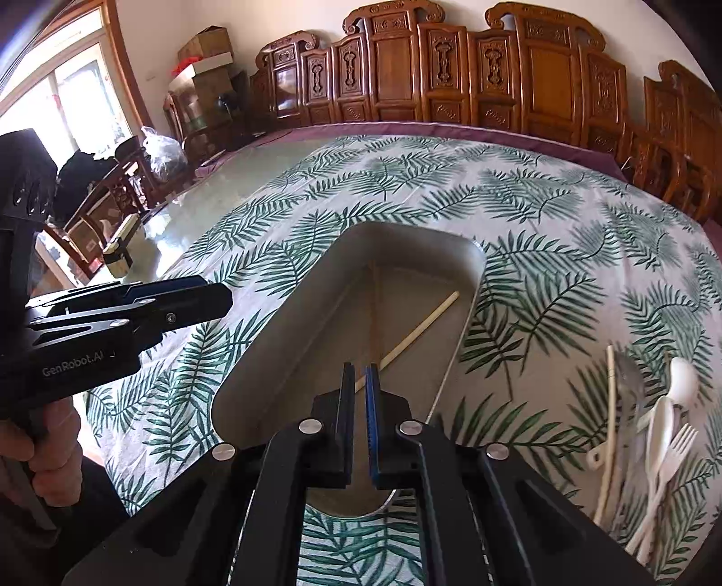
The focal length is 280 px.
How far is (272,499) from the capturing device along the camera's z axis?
0.170 ft

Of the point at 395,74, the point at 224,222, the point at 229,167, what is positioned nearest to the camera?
the point at 224,222

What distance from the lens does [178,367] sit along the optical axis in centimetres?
23.9

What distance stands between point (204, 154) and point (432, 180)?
1598 millimetres

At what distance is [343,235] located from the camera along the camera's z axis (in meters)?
0.232

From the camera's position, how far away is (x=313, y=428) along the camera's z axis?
80mm

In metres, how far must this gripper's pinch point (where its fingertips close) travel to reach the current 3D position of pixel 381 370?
0.075

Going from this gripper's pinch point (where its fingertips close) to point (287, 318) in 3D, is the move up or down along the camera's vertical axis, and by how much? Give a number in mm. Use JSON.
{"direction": "up", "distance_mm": 27}

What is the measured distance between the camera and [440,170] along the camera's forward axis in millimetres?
404

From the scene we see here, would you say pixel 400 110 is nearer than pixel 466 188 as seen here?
No

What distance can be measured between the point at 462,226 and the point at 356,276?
0.472ft

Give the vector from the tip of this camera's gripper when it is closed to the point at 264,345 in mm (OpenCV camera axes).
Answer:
(-66, -9, 52)

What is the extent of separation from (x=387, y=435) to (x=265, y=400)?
0.140 m

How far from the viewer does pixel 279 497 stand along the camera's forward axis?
5.3 cm

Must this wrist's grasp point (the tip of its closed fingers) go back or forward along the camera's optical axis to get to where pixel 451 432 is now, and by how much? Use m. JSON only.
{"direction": "forward", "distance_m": 0.034}

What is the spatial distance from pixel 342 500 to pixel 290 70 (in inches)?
72.96

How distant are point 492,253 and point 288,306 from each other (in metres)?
0.206

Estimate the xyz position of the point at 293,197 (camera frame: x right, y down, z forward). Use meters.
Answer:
(-0.110, -0.177, 0.428)

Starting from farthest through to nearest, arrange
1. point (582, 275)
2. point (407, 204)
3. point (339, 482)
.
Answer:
1. point (407, 204)
2. point (582, 275)
3. point (339, 482)

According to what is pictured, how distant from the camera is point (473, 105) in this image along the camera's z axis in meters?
0.865

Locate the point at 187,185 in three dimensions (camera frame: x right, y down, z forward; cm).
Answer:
(-106.6, -74.0, 136.6)

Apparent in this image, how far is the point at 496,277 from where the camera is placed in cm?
23.9

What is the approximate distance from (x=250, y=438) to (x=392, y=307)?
6.16 inches

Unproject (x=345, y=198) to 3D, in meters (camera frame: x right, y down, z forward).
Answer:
(-0.021, -0.156, 0.388)

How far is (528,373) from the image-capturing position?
175 millimetres

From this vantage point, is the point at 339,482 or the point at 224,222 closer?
the point at 339,482

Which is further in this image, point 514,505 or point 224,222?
point 224,222
